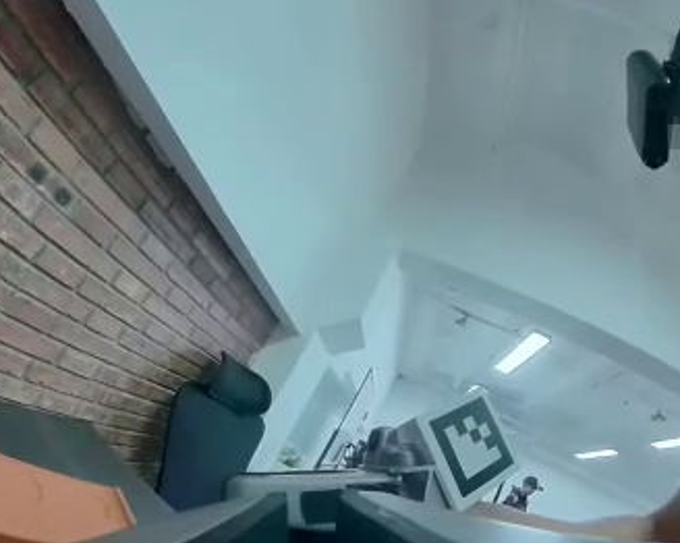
Seen from the camera, the spot at (137, 189) lies at a depth of 25.7 inches.
The estimated depth of the spot at (452, 152) from the camera is 84.8 inches.
The camera's distance to the spot at (189, 486) comes out to 30.5 inches.
The z-distance from the camera to the spot at (564, 442) is 196.6 inches.
Of the spot at (108, 365) and the spot at (229, 413), the camera is closer to the spot at (108, 365).
The spot at (137, 189) lies at a distance from the spot at (227, 210) of about 8.7 inches.
In camera coordinates, the spot at (227, 210) has a depth of 30.5 inches.
